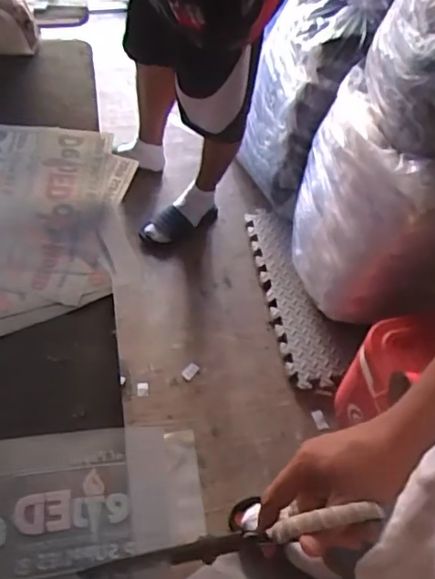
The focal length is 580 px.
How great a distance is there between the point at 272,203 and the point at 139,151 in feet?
1.429

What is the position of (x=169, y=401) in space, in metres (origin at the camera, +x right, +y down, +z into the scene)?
(-0.117, 0.268, 1.386)

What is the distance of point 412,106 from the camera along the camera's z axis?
1.185 m

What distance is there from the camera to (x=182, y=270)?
1.621 m

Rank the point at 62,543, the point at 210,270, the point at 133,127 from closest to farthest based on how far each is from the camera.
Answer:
the point at 62,543 < the point at 210,270 < the point at 133,127

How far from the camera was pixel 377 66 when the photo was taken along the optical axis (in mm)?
1294

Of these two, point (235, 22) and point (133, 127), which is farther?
point (133, 127)

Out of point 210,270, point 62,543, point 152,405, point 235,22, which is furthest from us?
point 210,270

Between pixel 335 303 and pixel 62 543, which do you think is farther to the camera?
pixel 335 303

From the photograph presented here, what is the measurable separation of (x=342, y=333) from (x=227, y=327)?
0.966 ft

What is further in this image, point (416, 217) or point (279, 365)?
point (279, 365)

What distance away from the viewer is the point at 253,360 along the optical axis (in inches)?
57.86

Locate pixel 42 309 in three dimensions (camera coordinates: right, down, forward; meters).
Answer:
(-0.185, 0.022, 0.604)

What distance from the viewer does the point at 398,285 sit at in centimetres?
135.7

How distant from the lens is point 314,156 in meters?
1.532

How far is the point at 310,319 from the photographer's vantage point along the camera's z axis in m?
1.527

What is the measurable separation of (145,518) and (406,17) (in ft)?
3.873

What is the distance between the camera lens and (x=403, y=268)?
132.8cm

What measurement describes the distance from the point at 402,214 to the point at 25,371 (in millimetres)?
924

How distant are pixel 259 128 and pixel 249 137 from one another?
0.164ft

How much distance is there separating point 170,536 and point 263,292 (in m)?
0.675

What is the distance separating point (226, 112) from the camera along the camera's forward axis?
1.269 meters

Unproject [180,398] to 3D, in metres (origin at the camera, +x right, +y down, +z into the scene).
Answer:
(-0.091, 0.263, 1.394)
